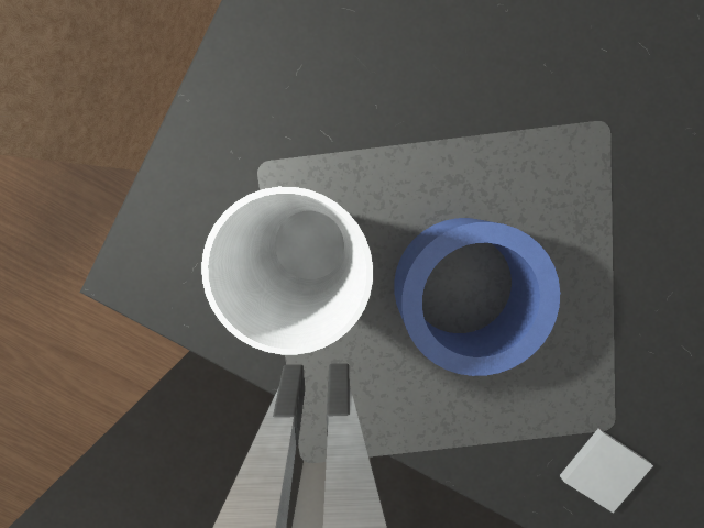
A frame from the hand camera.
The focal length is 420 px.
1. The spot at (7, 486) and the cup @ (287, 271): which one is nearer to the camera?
the cup @ (287, 271)
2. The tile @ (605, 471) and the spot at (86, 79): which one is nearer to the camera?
the tile @ (605, 471)
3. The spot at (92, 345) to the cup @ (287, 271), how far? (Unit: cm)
109.9 cm
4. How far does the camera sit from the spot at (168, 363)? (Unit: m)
1.164 m
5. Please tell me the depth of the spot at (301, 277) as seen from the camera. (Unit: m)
0.311 m
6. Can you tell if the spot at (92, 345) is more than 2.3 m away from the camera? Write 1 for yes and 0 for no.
0
